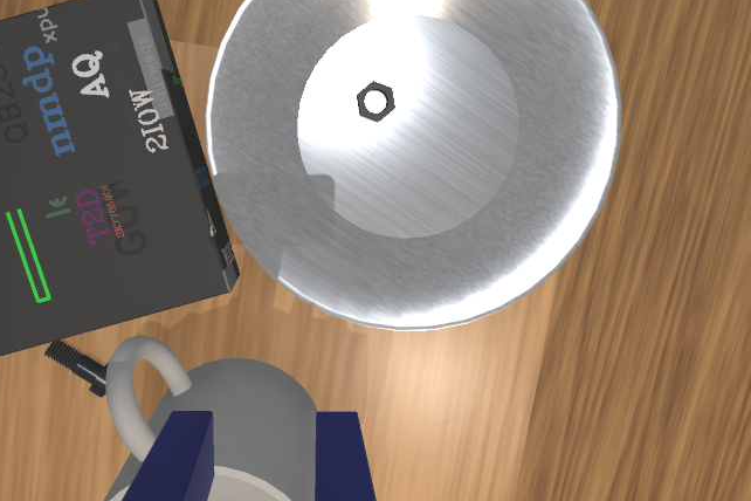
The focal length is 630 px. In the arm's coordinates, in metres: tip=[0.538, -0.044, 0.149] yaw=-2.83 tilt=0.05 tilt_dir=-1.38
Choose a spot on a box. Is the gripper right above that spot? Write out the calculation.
Box: pixel (56, 179)
Where the gripper would land: (295, 257)
Offset right in the image ≈ -0.100 m
Offset up in the image ≈ 0.036 m
Image right, in the arm's axes = (cos(yaw), sin(yaw)) = (cos(-2.83), sin(-2.83)) = (-0.952, -0.307)
Image up, in the arm's axes = (-sin(yaw), cos(yaw)) = (0.307, -0.952)
Move = offset right × image right + offset up × image up = -0.100 × (-0.952, -0.307) + 0.036 × (0.307, -0.952) = (0.106, -0.004) m
Target = tip + move = (0.538, -0.044) + (0.106, -0.004) = (0.644, -0.048) m
Length of the move = √(0.106² + (-0.004)²) = 0.106 m
Lined up (within 0.02 m)? 0.106 ≥ 0.02, so no
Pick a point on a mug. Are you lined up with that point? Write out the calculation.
Mug: pixel (243, 427)
Where the gripper would land: (295, 257)
Offset right in the image ≈ -0.017 m
Offset up in the image ≈ -0.056 m
Image right, in the arm's axes = (cos(yaw), sin(yaw)) = (cos(-2.83), sin(-2.83)) = (-0.952, -0.307)
Image up, in the arm's axes = (-sin(yaw), cos(yaw)) = (0.307, -0.952)
Move = offset right × image right + offset up × image up = -0.017 × (-0.952, -0.307) + (-0.056) × (0.307, -0.952) = (-0.001, 0.059) m
Target = tip + move = (0.538, -0.044) + (-0.001, 0.059) = (0.537, 0.015) m
Length of the move = √((-0.001)² + 0.059²) = 0.059 m
Lined up (within 0.02 m)? 0.059 ≥ 0.02, so no
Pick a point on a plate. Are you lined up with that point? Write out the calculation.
Plate: pixel (455, 136)
Where the gripper would land: (295, 257)
Offset right in the image ≈ 0.076 m
Offset up in the image ≈ 0.055 m
Image right, in the arm's axes = (cos(yaw), sin(yaw)) = (cos(-2.83), sin(-2.83)) = (-0.952, -0.307)
Image up, in the arm's axes = (-sin(yaw), cos(yaw)) = (0.307, -0.952)
Move = offset right × image right + offset up × image up = 0.076 × (-0.952, -0.307) + 0.055 × (0.307, -0.952) = (-0.055, -0.076) m
Target = tip + move = (0.538, -0.044) + (-0.055, -0.076) = (0.483, -0.120) m
Length of the move = √((-0.055)² + (-0.076)²) = 0.094 m
Lined up (within 0.02 m)? 0.094 ≥ 0.02, so no
